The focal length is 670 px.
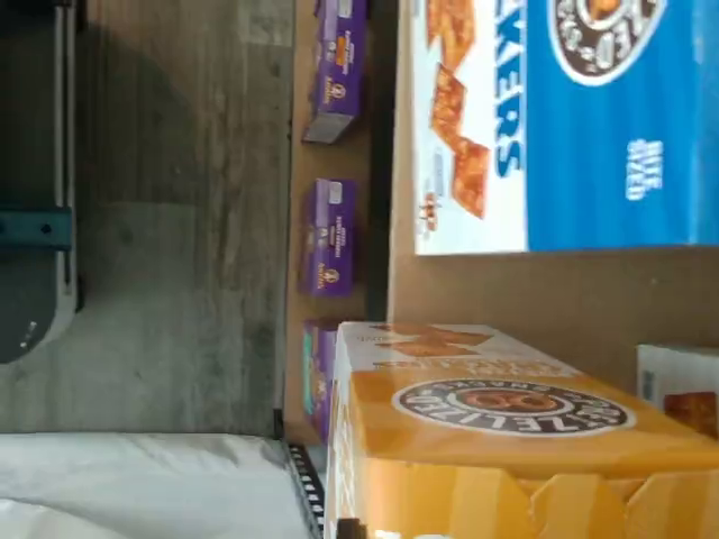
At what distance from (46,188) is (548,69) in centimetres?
60.9

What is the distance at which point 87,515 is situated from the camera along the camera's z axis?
37.57 inches

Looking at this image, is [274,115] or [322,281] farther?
[274,115]

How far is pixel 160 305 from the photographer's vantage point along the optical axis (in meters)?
1.02

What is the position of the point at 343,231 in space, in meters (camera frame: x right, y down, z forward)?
(-0.031, -0.059, 0.797)

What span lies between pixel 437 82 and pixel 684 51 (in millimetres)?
164

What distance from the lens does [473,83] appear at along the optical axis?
25.4 cm

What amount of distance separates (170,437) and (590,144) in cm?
93.5

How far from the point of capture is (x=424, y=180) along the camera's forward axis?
0.32 meters

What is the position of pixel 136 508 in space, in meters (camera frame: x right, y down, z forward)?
(-0.331, 0.322, 0.972)

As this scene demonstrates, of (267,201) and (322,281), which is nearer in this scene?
(322,281)

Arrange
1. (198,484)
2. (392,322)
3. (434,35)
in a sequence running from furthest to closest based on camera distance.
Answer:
1. (198,484)
2. (392,322)
3. (434,35)

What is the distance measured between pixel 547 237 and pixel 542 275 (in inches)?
6.44

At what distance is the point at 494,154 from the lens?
236mm

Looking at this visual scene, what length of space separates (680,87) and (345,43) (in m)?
0.70

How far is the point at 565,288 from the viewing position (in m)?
0.36

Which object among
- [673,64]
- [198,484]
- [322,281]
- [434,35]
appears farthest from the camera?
[198,484]

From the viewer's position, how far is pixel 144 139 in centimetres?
101.6

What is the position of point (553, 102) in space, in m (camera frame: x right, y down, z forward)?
(0.053, -0.051, 0.196)

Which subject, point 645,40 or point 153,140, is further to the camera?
point 153,140

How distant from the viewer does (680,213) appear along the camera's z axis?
141 mm

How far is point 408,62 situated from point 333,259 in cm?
46.4

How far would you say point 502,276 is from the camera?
0.35 meters
